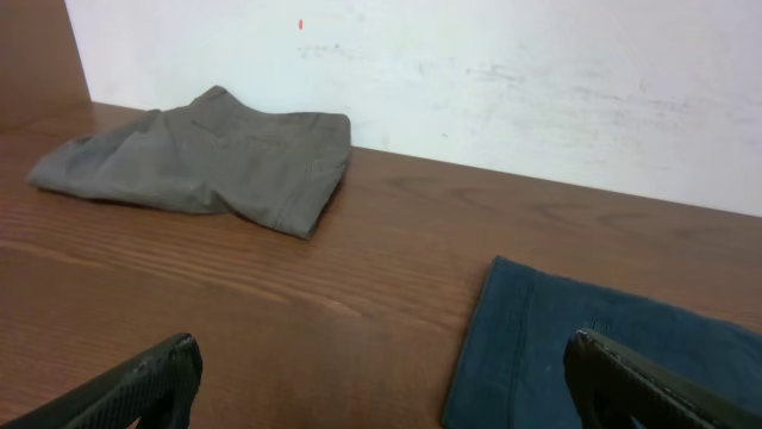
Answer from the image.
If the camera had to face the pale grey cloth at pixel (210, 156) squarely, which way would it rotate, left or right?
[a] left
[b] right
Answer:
a
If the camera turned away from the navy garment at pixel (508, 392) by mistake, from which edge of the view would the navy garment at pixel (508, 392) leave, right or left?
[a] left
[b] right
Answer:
b
